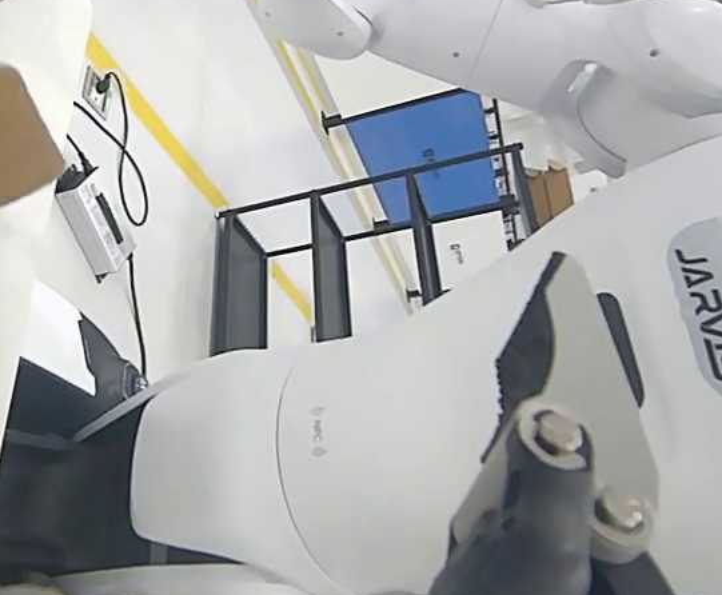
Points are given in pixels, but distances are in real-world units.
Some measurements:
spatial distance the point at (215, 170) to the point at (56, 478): 6 ft
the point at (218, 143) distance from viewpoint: 8 ft
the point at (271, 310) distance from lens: 9 ft
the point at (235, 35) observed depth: 9 ft
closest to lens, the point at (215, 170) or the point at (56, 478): the point at (56, 478)
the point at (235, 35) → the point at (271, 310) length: 4 ft
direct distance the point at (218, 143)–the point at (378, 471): 7 ft
